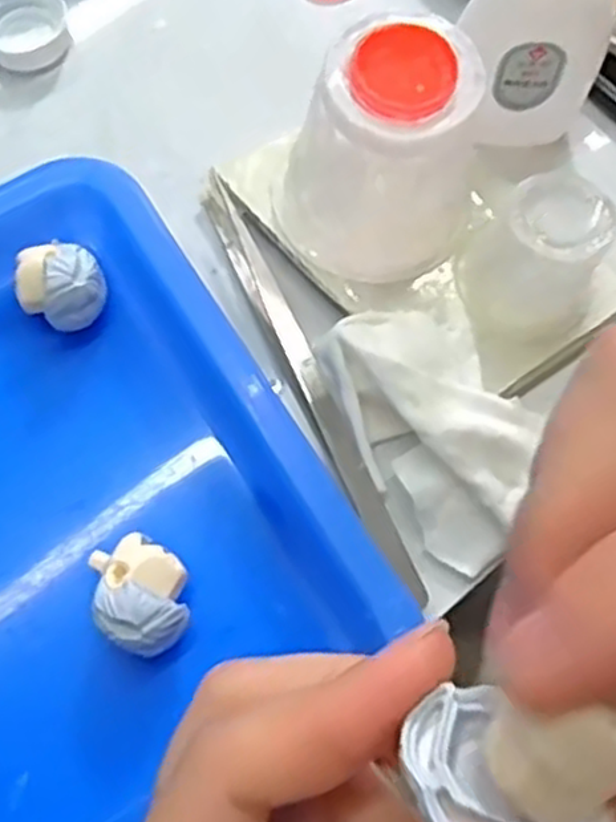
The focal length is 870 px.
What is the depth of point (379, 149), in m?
0.216
